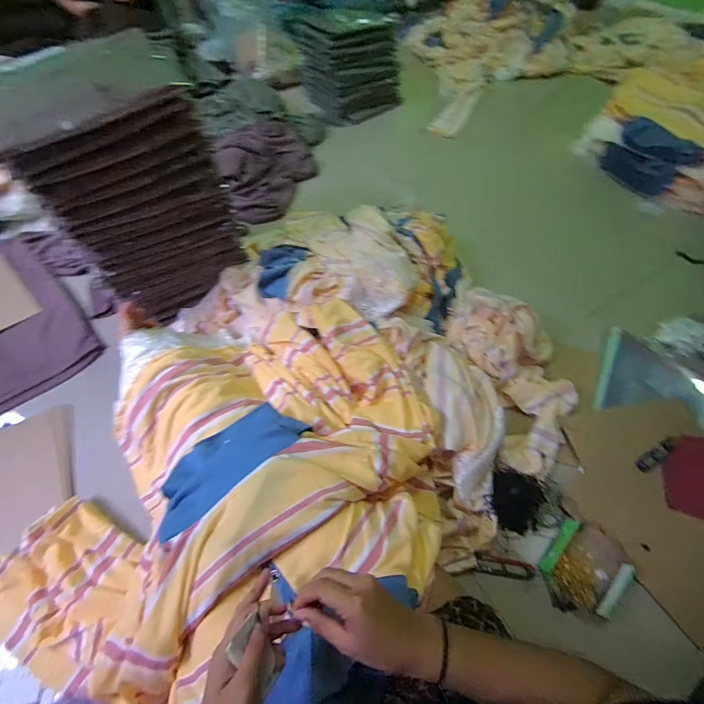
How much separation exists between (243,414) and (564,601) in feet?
1.851

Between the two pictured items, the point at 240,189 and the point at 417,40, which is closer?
the point at 240,189

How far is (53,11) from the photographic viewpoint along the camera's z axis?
185.5cm

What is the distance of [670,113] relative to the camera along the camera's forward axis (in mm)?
1050

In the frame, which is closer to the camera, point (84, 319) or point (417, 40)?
point (84, 319)

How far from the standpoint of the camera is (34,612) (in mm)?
537

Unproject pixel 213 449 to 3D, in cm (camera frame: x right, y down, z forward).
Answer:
(-19.8, 13.9, 52.7)

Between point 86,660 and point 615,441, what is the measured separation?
3.014 ft

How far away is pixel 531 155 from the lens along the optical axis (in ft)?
5.413

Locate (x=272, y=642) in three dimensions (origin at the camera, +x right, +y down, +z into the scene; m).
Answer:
(-0.075, 0.274, 0.348)

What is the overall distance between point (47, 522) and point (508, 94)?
2.083 m

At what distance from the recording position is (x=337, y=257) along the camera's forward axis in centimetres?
80.5

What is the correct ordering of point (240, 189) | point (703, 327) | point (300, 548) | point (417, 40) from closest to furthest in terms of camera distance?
1. point (300, 548)
2. point (703, 327)
3. point (240, 189)
4. point (417, 40)

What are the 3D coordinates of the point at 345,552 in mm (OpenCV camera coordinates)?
(-8, 243, 448)

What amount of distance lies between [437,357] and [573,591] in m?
0.416

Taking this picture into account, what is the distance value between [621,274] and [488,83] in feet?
3.514

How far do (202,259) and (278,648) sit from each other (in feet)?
2.262

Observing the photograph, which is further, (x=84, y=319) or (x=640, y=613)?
(x=84, y=319)

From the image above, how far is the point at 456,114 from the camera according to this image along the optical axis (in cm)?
142.0

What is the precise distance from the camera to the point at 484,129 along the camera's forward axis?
1.749 meters

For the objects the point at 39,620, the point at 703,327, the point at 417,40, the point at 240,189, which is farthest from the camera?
the point at 417,40

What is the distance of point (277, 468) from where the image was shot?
0.490m

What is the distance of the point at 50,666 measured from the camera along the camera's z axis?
51.8cm
